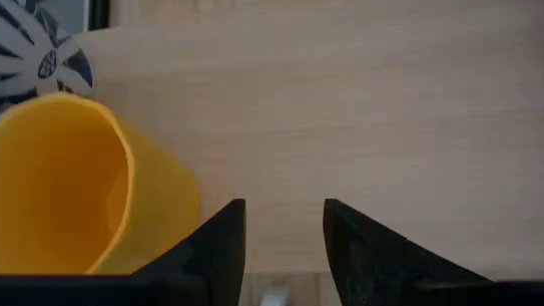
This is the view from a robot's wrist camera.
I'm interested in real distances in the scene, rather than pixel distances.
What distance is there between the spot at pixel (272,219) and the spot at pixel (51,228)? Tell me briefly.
Best guess: 12.1 centimetres.

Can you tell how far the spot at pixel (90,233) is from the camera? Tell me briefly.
It's roughly 19.1 centimetres from the lens.

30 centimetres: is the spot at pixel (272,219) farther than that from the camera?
no

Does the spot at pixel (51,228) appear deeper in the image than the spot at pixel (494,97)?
no

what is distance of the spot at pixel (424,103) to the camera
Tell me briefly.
Looks like 20.4 centimetres.

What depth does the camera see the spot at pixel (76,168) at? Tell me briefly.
Estimated at 18.3 centimetres.

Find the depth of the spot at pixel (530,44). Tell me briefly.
Somewhere near 20.4 centimetres.

